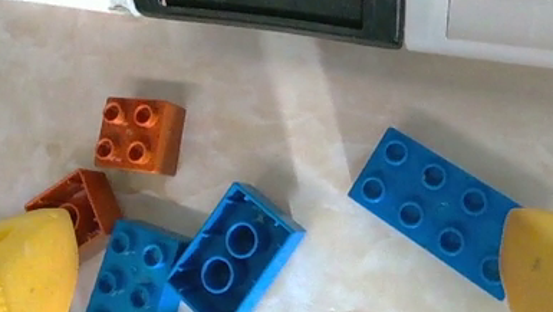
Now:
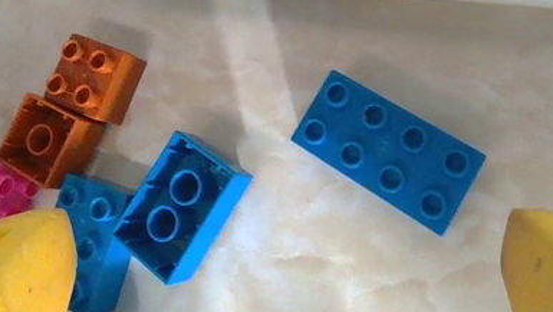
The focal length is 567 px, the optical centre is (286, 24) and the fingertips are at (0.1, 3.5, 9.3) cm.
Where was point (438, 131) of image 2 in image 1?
[497, 194]
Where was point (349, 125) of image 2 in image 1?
[408, 185]
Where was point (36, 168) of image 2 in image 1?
[87, 214]
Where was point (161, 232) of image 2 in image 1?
[216, 283]
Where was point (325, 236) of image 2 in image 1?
[378, 292]
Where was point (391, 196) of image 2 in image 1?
[451, 258]
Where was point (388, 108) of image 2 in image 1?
[448, 169]
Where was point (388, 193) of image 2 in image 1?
[448, 255]
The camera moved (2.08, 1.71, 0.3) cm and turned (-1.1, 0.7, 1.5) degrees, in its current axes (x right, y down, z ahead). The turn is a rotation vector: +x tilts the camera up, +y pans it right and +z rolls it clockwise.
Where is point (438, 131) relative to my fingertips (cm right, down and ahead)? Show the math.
In image 1: (497, 194)
Lens distortion: small
Corrected for the turn = (497, 194) rotated by (1.1, -0.7, -1.5) degrees = (492, 176)
Shift in x = 492 - 438 = 54 px
Pixels from centre = 492 - 286 = 206 px
Depth = (focal length * move right - pixels from centre * move ahead) / shift = (567 * 2.08 - 206 * 0.3) / 54 = (1179.36 - 61.8) / 54 = 1117.56 / 54 = 20.7 cm
Right of the camera = (x - centre x) * depth / focal length = (438 - 286) * 20.7 / 567 = 5.5 cm
Down from the camera = (y - centre y) * depth / focal length = (131 - 24) * 20.7 / 567 = 3.9 cm
From the fingertips = (right, down, depth) - fingertips = (5.5, 3.9, 20.7) - (0.1, 3.5, 9.3) = (5.4, 0.4, 11.4) cm
Is that point where the fingertips would close? no
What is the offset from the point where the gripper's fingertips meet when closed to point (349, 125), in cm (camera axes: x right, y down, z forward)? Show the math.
In image 1: (408, 185)
Lens distortion: small
Corrected for the turn = (408, 185) rotated by (1.1, -0.7, -1.5) degrees = (404, 170)
Shift in x = 404 - 349 = 55 px
Pixels from centre = 404 - 286 = 118 px
Depth = (focal length * move right - pixels from centre * move ahead) / shift = (567 * 2.08 - 118 * 0.3) / 55 = (1179.36 - 35.4) / 55 = 1143.96 / 55 = 20.8 cm
Right of the camera = (x - centre x) * depth / focal length = (349 - 286) * 20.8 / 567 = 2.3 cm
Down from the camera = (y - centre y) * depth / focal length = (125 - 24) * 20.8 / 567 = 3.7 cm
From the fingertips = (right, down, depth) - fingertips = (2.3, 3.7, 20.8) - (0.1, 3.5, 9.3) = (2.2, 0.2, 11.5) cm
Is that point where the fingertips would close? no
